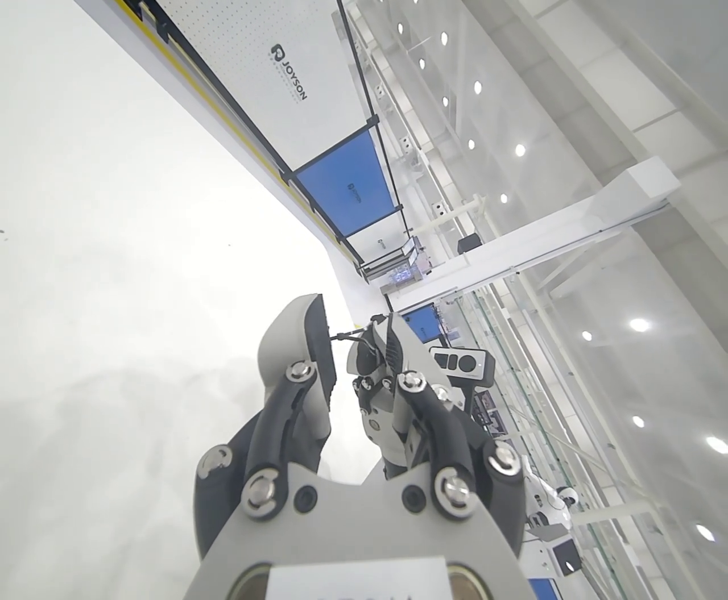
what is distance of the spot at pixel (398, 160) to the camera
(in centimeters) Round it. 444 cm.
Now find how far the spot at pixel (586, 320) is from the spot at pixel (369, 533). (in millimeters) 4508 mm.
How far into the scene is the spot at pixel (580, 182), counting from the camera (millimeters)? 2616 mm.
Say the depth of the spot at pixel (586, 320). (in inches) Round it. 134 in.
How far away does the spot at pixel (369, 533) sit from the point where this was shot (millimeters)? 54 mm.
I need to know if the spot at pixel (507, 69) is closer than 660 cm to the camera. Yes.
